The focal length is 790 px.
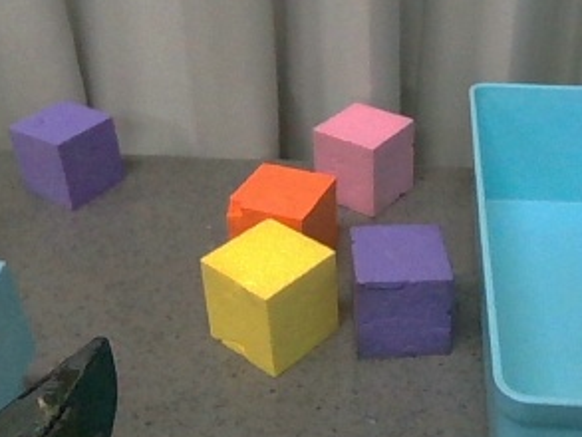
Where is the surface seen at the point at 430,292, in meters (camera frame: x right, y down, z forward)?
(0.083, 0.044, 0.467)

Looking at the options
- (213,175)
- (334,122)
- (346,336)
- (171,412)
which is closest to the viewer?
(171,412)

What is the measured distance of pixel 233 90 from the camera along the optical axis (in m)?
0.689

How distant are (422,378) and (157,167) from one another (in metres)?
0.341

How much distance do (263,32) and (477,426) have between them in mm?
380

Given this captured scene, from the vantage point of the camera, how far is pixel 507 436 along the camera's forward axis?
0.347 metres

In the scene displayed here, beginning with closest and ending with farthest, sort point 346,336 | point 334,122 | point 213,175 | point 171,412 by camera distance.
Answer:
1. point 171,412
2. point 346,336
3. point 334,122
4. point 213,175

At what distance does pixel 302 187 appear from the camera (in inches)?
21.81

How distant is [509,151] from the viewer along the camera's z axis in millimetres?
621

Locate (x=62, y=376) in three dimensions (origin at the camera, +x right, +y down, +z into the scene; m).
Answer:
(-0.026, 0.018, 0.093)

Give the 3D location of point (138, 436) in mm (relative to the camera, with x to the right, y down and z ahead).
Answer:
(-85, 122, 458)

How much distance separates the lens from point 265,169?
577 mm

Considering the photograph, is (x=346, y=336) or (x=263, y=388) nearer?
(x=263, y=388)

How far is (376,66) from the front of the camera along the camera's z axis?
0.659 meters

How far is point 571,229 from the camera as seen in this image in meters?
0.598

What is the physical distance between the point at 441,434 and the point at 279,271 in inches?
5.19

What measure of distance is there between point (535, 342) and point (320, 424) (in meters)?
0.149

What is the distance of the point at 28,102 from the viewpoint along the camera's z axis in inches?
28.28

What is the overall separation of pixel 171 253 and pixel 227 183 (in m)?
0.104

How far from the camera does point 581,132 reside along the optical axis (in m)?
0.602

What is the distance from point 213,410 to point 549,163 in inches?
13.05

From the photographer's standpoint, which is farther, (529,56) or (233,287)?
(529,56)

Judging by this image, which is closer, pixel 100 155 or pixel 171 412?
pixel 171 412
